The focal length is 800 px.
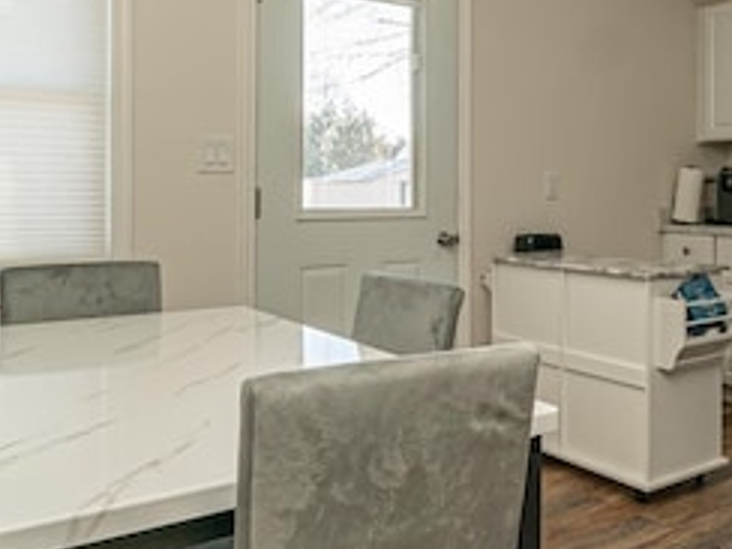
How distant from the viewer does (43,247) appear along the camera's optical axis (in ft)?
9.25

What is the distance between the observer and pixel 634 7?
4.11 meters

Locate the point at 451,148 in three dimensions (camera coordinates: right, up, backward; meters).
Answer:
(0.40, 0.57, -3.57)

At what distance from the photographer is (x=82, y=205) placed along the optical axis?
287 centimetres

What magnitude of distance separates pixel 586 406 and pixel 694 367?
0.44m

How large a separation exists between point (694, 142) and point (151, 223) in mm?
3092

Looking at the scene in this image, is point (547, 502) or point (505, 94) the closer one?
point (547, 502)

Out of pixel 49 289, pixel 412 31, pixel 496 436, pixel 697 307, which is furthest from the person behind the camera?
pixel 412 31

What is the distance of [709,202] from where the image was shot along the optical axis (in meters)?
4.48

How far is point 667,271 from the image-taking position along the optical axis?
9.22ft

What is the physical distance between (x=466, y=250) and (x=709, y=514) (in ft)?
4.91

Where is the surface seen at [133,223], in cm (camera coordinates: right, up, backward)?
(-78, 18, -290)

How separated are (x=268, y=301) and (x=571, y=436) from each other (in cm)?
132

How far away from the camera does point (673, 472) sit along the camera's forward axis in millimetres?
2907

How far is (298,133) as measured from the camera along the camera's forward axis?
3.21 metres

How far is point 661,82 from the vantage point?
425 centimetres

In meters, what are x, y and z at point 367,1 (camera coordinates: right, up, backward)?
(0.02, 1.15, -3.34)

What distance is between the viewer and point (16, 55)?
274cm

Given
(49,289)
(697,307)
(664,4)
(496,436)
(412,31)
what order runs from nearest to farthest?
1. (496,436)
2. (49,289)
3. (697,307)
4. (412,31)
5. (664,4)

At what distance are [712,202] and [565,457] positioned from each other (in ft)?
6.83

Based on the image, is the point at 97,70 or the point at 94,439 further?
the point at 97,70

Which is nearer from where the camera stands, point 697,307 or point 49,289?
point 49,289

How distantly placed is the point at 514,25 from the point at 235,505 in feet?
10.4
